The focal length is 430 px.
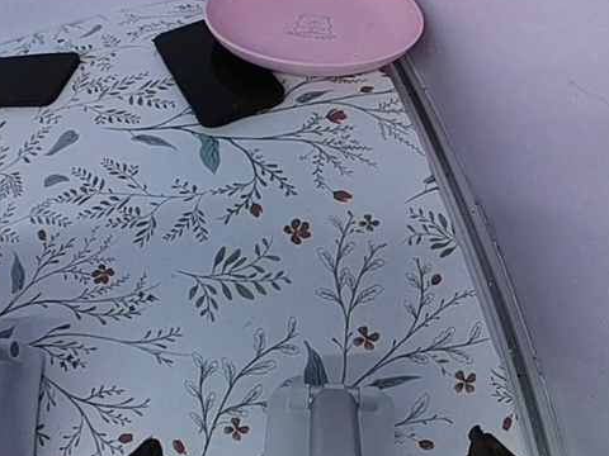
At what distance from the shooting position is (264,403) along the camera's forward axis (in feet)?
0.709

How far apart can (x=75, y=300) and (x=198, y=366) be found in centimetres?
9.2

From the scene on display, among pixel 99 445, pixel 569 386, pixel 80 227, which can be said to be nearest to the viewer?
pixel 99 445

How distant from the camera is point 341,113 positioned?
1.063 feet

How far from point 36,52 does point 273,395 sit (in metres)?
0.426

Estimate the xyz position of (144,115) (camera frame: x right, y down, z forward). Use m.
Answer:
(-0.128, -0.090, 0.323)

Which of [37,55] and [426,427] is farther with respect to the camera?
[37,55]

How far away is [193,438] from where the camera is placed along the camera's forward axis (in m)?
0.204

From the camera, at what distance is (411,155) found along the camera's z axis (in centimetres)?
30.4

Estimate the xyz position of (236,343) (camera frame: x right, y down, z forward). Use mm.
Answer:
(-38, 64, 232)

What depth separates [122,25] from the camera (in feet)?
1.298

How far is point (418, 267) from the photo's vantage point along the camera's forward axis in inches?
10.16

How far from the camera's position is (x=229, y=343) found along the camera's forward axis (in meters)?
0.232

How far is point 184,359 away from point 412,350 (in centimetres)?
12.8

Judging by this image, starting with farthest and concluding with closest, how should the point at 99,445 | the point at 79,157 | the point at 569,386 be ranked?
the point at 79,157 > the point at 569,386 > the point at 99,445

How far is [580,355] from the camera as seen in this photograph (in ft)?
0.714

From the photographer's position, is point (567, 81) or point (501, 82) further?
point (501, 82)

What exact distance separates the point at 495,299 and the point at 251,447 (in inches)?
7.00

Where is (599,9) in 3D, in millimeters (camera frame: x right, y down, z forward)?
(151, -115, 167)

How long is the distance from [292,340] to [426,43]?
11.98 inches

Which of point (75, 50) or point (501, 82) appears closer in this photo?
point (501, 82)

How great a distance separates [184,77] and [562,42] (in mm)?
283

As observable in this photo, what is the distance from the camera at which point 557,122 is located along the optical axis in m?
0.223
